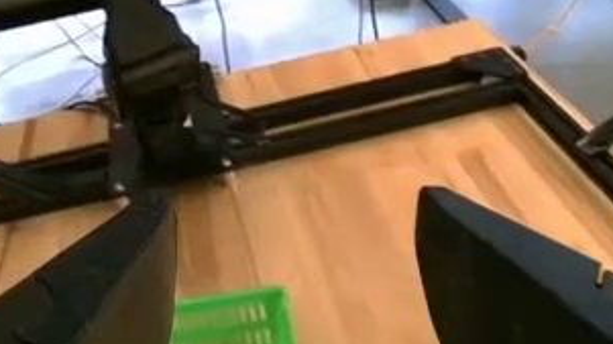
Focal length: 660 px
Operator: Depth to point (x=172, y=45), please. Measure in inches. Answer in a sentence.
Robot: The depth is 22.8 in.
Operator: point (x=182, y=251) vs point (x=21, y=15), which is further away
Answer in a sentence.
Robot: Point (x=21, y=15), it's more distant.
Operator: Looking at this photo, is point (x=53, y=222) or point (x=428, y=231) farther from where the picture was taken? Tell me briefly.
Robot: Looks like point (x=53, y=222).
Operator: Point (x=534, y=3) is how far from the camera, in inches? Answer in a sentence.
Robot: It's about 103.5 in away.
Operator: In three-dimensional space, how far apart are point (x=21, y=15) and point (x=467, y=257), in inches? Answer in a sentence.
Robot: They're about 38.2 in apart.
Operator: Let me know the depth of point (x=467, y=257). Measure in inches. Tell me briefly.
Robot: Roughly 3.5 in.
